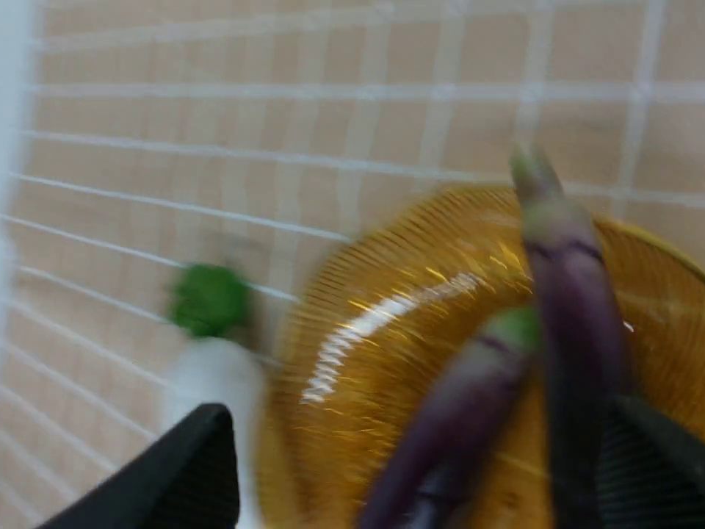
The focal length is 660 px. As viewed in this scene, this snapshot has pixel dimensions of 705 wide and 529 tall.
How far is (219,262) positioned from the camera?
381 mm

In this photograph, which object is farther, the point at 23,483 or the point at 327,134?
the point at 23,483

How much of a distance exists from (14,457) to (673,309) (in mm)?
476

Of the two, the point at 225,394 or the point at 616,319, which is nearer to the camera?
the point at 616,319

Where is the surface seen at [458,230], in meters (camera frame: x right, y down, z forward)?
(0.042, -0.013, 0.260)

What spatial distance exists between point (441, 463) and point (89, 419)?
0.932ft

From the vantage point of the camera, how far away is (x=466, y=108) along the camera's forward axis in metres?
0.284

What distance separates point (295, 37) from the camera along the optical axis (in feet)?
1.175

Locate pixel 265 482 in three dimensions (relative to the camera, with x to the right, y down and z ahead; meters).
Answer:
(-0.040, 0.100, 0.308)

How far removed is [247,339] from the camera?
0.359 metres

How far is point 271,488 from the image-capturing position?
30.7 cm

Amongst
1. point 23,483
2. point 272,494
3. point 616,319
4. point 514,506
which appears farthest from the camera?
point 23,483

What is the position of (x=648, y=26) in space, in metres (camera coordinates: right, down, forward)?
(0.107, -0.086, 0.237)

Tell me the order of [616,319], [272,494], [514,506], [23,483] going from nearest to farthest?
[616,319]
[514,506]
[272,494]
[23,483]

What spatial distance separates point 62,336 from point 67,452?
3.11 inches

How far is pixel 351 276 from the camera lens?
0.296 m

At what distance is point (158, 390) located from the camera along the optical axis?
0.403 meters

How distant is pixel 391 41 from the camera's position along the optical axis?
31.5 centimetres

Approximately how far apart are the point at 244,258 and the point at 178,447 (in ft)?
0.892

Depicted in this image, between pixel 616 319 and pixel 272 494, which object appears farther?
pixel 272 494

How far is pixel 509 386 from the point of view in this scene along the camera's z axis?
24.1cm

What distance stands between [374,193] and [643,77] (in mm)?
127

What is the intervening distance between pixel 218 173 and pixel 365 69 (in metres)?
0.114
